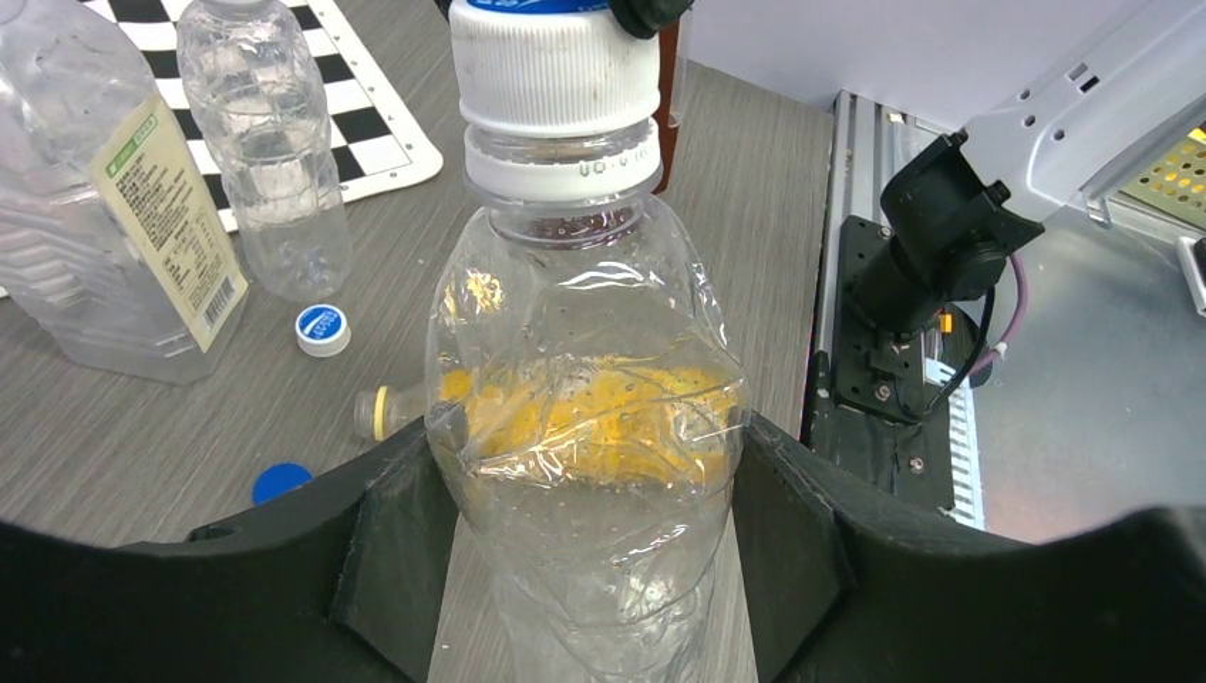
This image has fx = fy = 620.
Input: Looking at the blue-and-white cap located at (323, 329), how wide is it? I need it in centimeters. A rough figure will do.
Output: That'd be about 3 cm.
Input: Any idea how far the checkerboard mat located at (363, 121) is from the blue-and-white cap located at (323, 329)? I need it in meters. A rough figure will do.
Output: About 0.21 m.
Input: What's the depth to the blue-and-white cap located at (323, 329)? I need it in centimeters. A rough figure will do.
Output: 37 cm or so.
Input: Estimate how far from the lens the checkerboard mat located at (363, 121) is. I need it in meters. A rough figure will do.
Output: The camera is 0.49 m from the checkerboard mat located at (363, 121).
